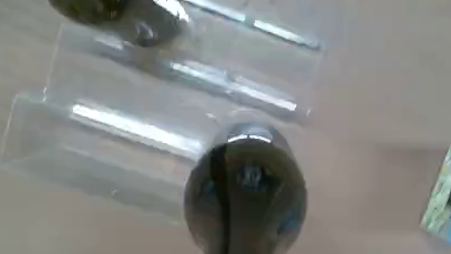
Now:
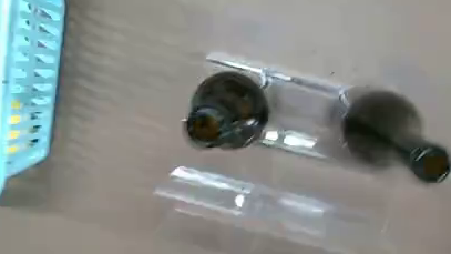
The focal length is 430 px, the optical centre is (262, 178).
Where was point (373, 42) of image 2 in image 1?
out of view
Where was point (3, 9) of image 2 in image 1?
out of view
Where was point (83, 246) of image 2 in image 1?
out of view
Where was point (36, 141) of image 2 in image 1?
out of view
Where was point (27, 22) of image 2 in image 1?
out of view
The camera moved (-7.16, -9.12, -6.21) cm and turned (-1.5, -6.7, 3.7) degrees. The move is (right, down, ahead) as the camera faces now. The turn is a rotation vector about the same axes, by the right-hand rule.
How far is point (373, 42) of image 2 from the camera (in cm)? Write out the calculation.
Same point in image 1: out of view, so can't triangulate
Estimated depth ~ 59.2 cm
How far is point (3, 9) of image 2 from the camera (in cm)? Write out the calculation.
Same point in image 1: out of view, so can't triangulate
Estimated depth ~ 43.6 cm
